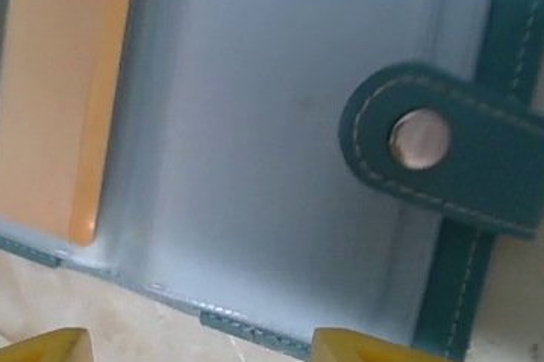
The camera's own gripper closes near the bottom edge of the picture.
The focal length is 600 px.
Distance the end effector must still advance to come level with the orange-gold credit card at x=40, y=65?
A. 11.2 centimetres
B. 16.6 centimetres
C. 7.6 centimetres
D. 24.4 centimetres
C.
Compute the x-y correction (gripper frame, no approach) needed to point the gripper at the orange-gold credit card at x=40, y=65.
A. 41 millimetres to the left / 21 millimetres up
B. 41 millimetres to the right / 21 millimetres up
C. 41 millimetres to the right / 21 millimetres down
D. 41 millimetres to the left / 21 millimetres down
A.
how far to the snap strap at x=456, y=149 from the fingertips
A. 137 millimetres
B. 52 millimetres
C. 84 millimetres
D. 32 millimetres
B.
